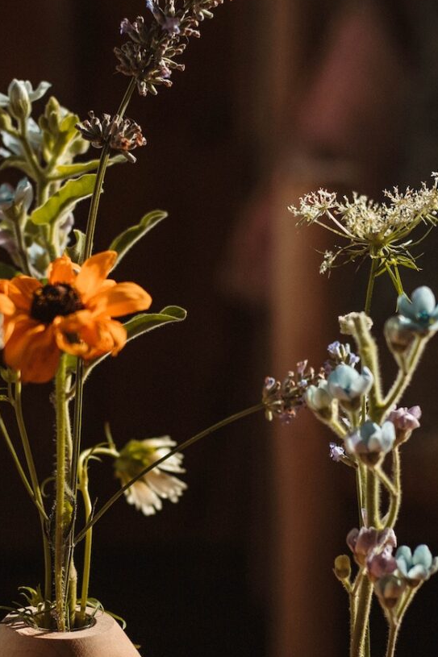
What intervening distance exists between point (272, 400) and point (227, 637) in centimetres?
156

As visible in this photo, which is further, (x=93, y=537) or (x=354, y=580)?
(x=93, y=537)

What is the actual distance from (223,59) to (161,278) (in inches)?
13.7

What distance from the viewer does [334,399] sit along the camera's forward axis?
1.95 feet

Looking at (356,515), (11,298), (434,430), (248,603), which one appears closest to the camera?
(11,298)

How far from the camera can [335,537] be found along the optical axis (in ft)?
4.85

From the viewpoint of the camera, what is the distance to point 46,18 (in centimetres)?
225

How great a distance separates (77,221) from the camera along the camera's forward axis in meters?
2.26

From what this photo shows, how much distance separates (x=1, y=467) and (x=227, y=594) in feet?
1.35

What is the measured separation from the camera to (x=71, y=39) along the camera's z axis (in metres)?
2.26

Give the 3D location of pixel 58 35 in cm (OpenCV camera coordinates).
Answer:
(-24, -44, 225)

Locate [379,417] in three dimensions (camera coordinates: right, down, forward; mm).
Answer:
(67, 38, 613)

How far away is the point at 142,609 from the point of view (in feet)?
7.12

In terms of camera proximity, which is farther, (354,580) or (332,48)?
(332,48)

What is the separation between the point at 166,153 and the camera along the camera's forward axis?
2.30m

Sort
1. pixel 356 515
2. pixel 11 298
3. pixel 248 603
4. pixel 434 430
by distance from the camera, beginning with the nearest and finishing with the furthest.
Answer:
pixel 11 298 → pixel 434 430 → pixel 356 515 → pixel 248 603

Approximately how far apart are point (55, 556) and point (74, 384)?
0.24 ft

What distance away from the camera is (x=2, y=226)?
1.89 ft

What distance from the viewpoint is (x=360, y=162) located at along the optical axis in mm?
1896

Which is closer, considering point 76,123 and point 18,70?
point 76,123

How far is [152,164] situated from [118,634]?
1.69 m

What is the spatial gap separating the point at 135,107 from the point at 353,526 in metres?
0.72

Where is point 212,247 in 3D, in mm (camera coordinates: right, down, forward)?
(-10, -127, 2329)
